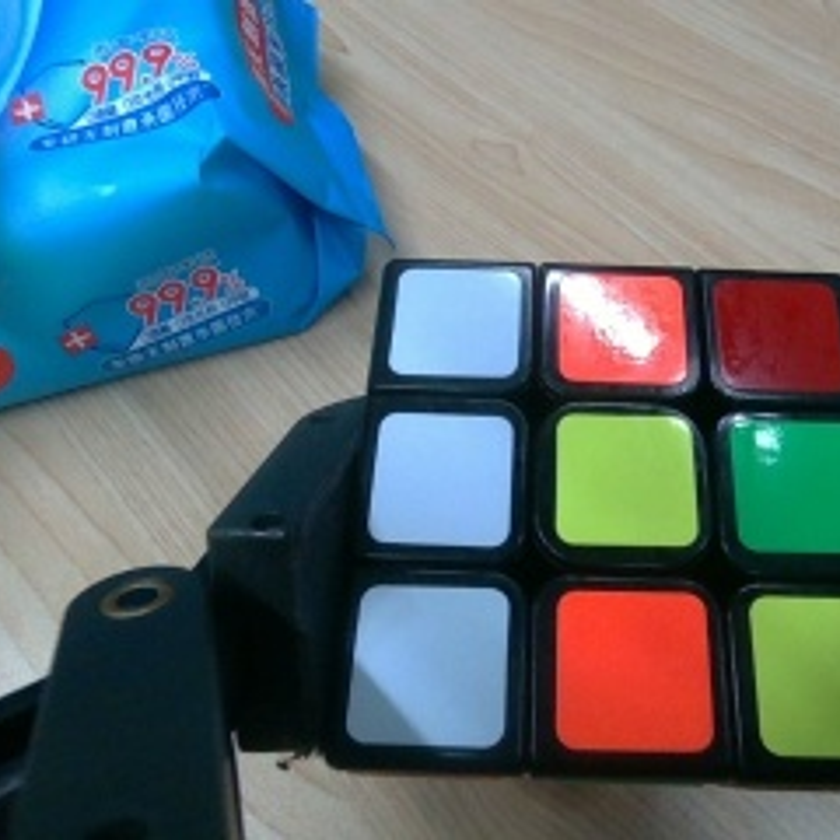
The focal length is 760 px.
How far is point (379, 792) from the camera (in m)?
0.146
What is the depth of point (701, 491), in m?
0.068
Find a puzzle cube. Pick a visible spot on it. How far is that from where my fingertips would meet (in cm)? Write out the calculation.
Where the fingertips would meet: pixel (584, 463), depth ~ 11.2 cm
Puzzle cube: pixel (614, 509), depth ~ 6.7 cm
Forward = object depth - fingertip depth = 6.7 - 11.2 = -4.5 cm
Right of the fingertips ~ -0.1 cm
Down from the fingertips ~ 0.1 cm
Straight-line distance = sqrt(forward**2 + right**2 + down**2) = sqrt((-4.5)**2 + (-0.1)**2 + 0.1**2) = 4.5 cm
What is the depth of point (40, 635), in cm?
15.6
